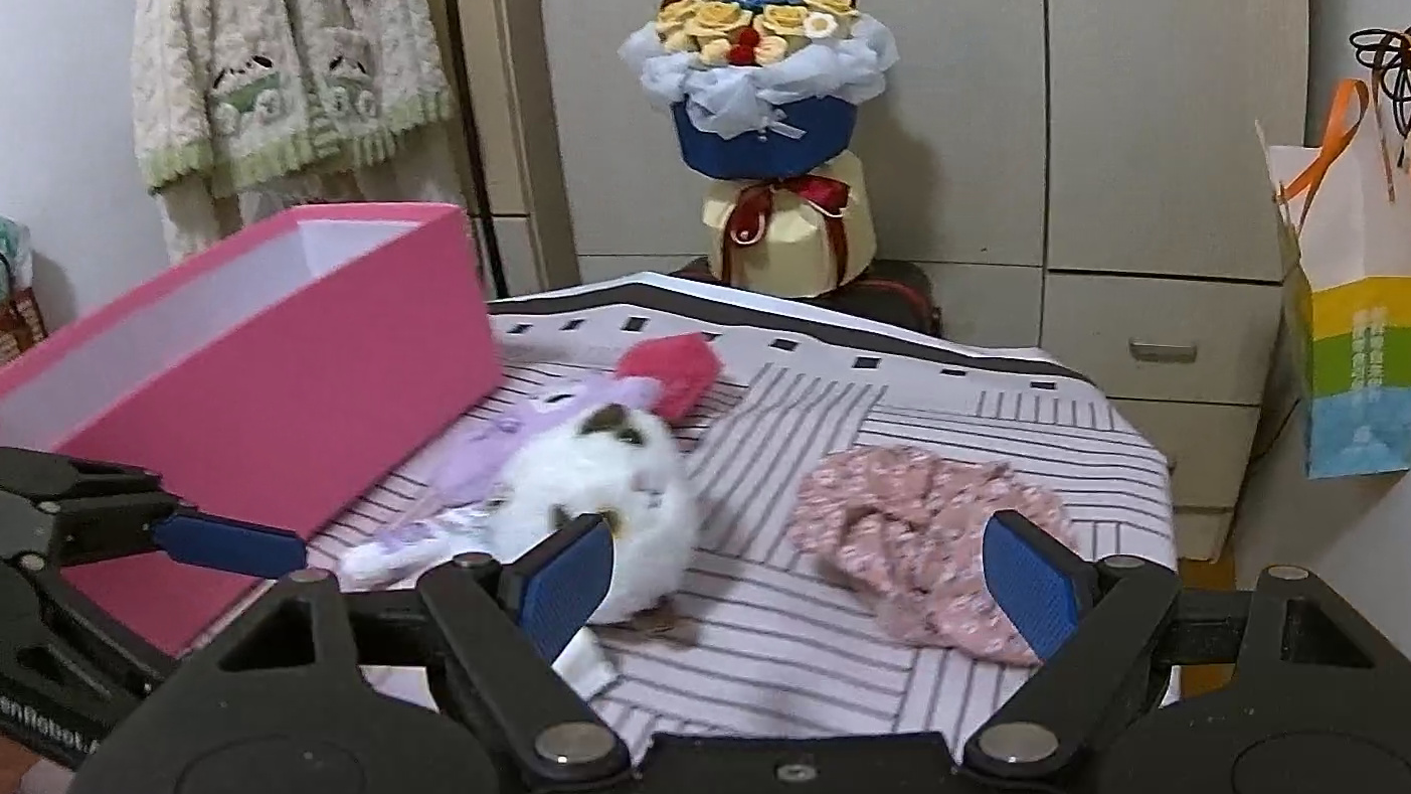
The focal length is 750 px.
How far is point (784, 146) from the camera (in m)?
0.735
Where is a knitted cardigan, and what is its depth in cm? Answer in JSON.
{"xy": [282, 16], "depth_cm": 85.7}
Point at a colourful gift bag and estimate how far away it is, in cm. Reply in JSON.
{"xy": [1355, 220], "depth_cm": 44.4}
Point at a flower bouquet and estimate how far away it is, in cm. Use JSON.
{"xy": [762, 75], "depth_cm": 67.4}
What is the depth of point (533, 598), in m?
0.102
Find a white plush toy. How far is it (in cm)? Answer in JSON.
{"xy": [611, 461], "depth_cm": 23.5}
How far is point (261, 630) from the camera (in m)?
0.065
